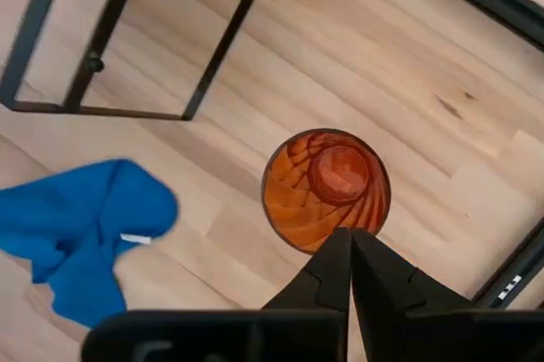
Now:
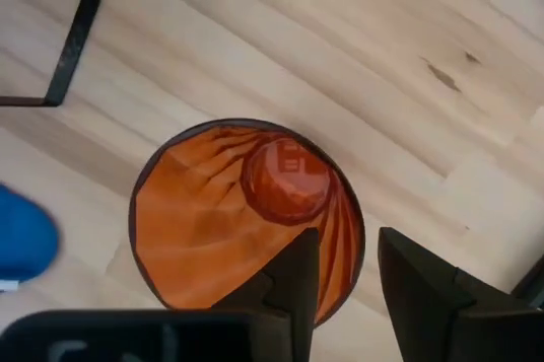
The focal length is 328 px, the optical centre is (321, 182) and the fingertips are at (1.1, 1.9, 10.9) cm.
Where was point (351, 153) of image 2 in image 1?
[384, 157]
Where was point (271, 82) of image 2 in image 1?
[330, 106]
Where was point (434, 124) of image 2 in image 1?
[443, 139]
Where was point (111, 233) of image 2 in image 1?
[210, 208]
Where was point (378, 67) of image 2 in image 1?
[403, 99]
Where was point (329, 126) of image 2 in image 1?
[368, 137]
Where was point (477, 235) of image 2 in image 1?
[475, 221]
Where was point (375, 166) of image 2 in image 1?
[400, 167]
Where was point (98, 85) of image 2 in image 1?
[216, 107]
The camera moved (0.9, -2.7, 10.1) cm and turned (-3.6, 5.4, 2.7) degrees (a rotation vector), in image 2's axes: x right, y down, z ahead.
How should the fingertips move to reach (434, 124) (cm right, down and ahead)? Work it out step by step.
Same point in image 1: (443, 139)
Lens distortion: small
Corrected for the turn = (443, 139) rotated by (3.6, -5.4, -2.7) degrees = (407, 115)
Shift in x = 407 - 434 = -27 px
Pixels from centre = 407 - 321 = 86 px
Depth = (focal length * move right - pixels from centre * move ahead) / shift = (328 * 0.9 - 86 * 10.1) / (-27) = (295.2 - 868.6) / (-27) = -573.4 / (-27) = 21.2 cm
Right of the camera = (x - centre x) * depth / focal length = (434 - 321) * 21.2 / 328 = 7.3 cm
Down from the camera = (y - centre y) * depth / focal length = (124 - 182) * 21.2 / 328 = -3.7 cm
From the fingertips = (right, down, depth) - fingertips = (7.3, -3.7, 21.2) - (1.1, 1.9, 10.9) = (6.2, -5.6, 10.3) cm
Between the fingers? no
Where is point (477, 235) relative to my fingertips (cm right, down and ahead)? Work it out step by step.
Same point in image 1: (475, 221)
Lens distortion: small
Corrected for the turn = (475, 221) rotated by (3.6, -5.4, -2.7) degrees = (439, 193)
Shift in y = 193 - 235 = -42 px
Pixels from centre = 193 - 182 = 11 px
Depth = (focal length * move down - pixels from centre * move ahead) / shift = (328 * (-2.7) - 11 * 10.1) / (-42) = (-885.6 - 111.1) / (-42) = -996.7 / (-42) = 23.7 cm
Right of the camera = (x - centre x) * depth / focal length = (477 - 321) * 23.7 / 328 = 11.3 cm
Down from the camera = (y - centre y) * depth / focal length = (235 - 182) * 23.7 / 328 = 3.8 cm
From the fingertips = (right, down, depth) - fingertips = (11.3, 3.8, 23.7) - (1.1, 1.9, 10.9) = (10.2, 1.9, 12.8) cm
Between the fingers? no
